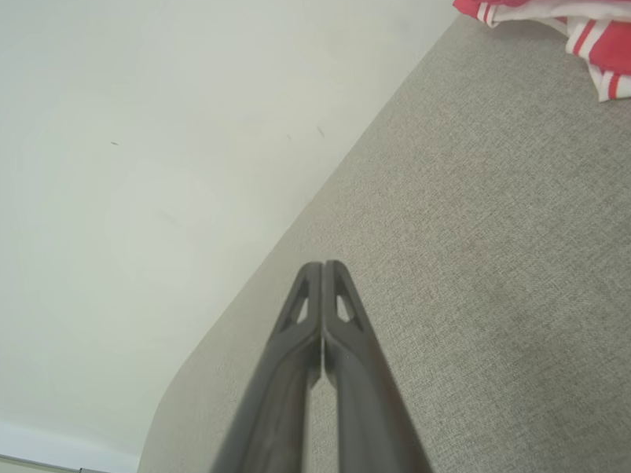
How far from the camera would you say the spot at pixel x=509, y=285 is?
That's 7.1 in.
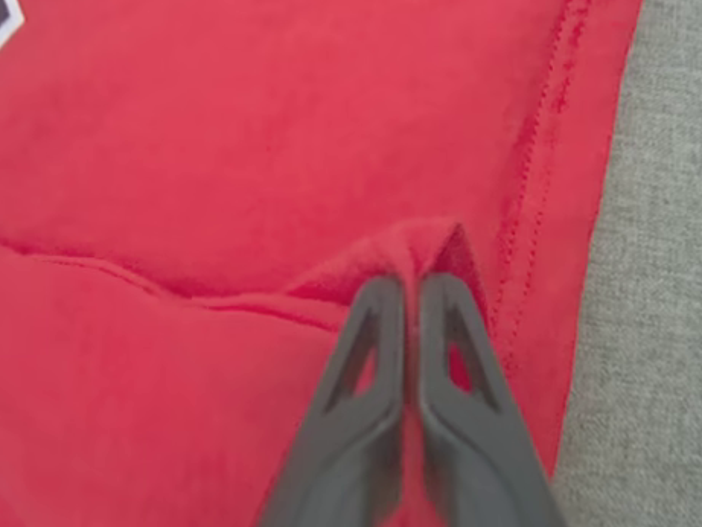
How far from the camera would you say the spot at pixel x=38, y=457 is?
That's 5.4 in.
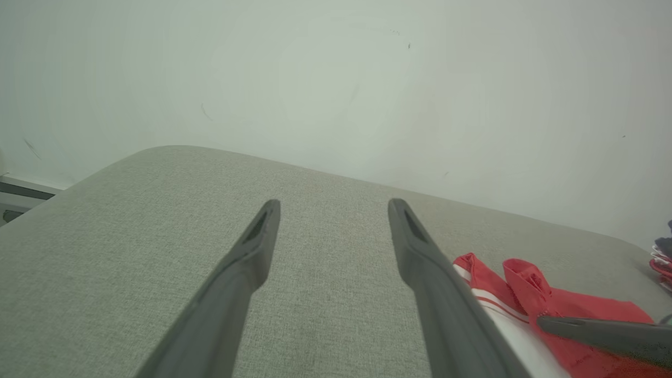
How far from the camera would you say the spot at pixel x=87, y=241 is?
That's 9.6 in.
